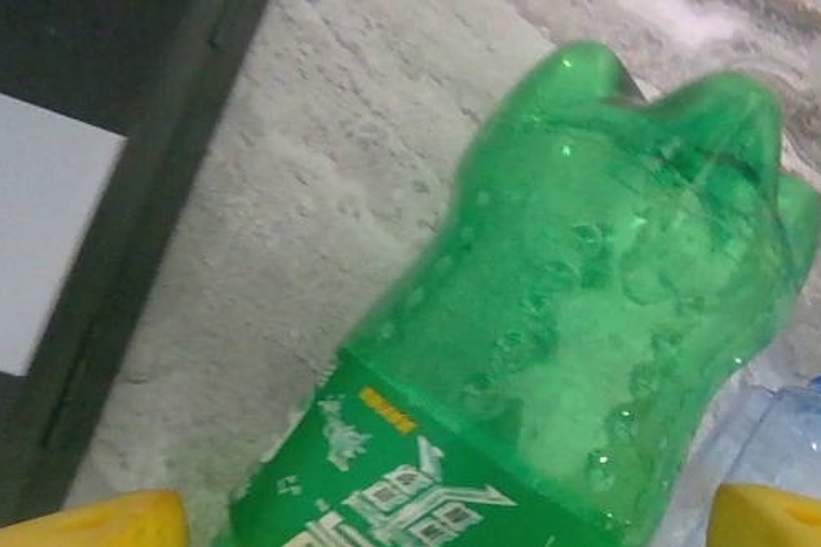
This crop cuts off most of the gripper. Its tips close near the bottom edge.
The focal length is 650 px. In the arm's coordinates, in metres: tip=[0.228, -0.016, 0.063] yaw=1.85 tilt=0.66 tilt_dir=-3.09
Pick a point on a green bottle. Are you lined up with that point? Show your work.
Green bottle: at (451, 519)
Spot straight below the gripper: (441, 520)
Error right in the picture: about 0.001 m
Error up in the picture: about 0.000 m
Picture right, in the arm's axes = (cos(yaw), sin(yaw)) = (cos(1.85), sin(1.85)) = (-0.276, 0.961)
Picture up, in the arm's axes = (-sin(yaw), cos(yaw)) = (-0.961, -0.276)
Move = error right * picture right + error up * picture up = 0.001 * (-0.276, 0.961) + 0.000 * (-0.961, -0.276) = (0.000, 0.001) m
Target = tip + move = (0.228, -0.016) + (0.000, 0.001) = (0.228, -0.015) m
Length of the move = sqrt(0.000^2 + 0.001^2) = 0.001 m
Lined up (within 0.02 m)? 0.001 < 0.02, so yes
